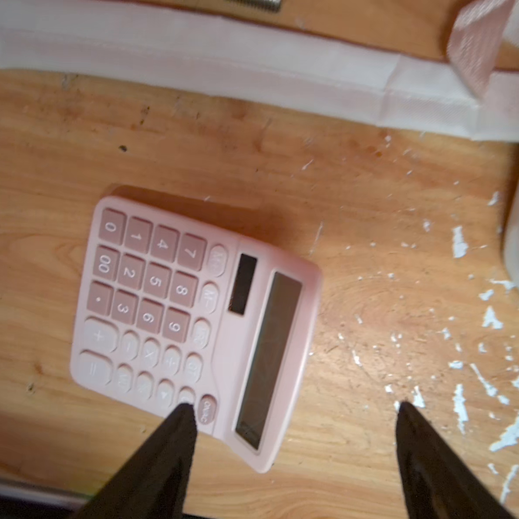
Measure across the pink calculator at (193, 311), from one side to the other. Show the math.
Physical size ≈ 11.9 cm
Opposite edges: (160, 416), (220, 228)
Size in the image = √((220 - 160)² + (416 - 228)²) = 197 px
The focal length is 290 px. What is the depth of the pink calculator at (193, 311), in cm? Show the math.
Depth = focal length · physical size / size in the image = 290 · 11.9 / 197 = 17.5 cm
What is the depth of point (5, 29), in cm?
17.3
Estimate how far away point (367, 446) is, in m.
0.215
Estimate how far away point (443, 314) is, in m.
0.200
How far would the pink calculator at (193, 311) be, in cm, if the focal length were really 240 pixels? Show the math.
Depth = focal length · physical size / size in the image = 240 · 11.9 / 197 = 14.5 cm
